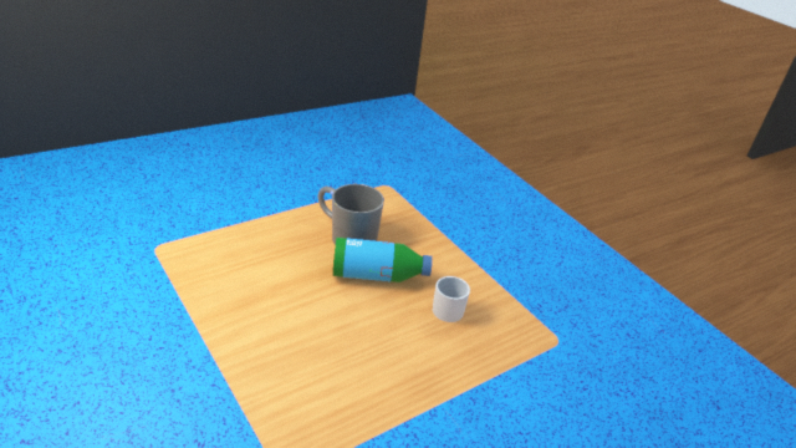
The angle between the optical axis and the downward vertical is 55°.
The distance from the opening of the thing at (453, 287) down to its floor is 0.04 metres.
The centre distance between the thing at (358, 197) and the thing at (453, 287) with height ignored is 0.20 metres.
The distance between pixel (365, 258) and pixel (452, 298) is 0.14 metres.
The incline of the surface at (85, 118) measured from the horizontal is 90°.
